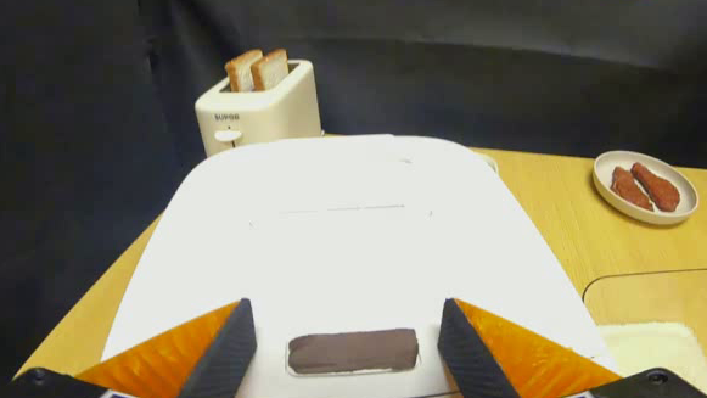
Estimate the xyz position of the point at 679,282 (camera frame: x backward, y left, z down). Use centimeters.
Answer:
(-34.4, -40.0, 13.5)

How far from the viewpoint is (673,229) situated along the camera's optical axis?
16.80 inches

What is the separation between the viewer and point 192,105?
792 millimetres

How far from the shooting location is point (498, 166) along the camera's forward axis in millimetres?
610

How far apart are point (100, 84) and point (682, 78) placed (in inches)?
47.41

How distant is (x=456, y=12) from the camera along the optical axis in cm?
61.2

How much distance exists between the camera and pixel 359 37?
2.192 feet

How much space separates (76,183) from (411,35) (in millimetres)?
738

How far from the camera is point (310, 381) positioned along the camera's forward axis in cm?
14.9

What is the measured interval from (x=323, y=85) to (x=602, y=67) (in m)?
0.571

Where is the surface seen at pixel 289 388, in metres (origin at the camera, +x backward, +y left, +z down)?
(-0.145, 0.027, 0.092)

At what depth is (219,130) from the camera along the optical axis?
0.454 meters

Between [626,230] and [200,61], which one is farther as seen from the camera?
[200,61]

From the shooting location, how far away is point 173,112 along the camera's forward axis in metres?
0.775

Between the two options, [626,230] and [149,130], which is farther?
[149,130]

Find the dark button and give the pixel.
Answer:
[352, 351]

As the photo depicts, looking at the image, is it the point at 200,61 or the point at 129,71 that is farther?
the point at 200,61

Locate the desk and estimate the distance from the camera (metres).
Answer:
(562, 212), 0.493 metres

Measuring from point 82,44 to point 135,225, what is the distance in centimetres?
46.7
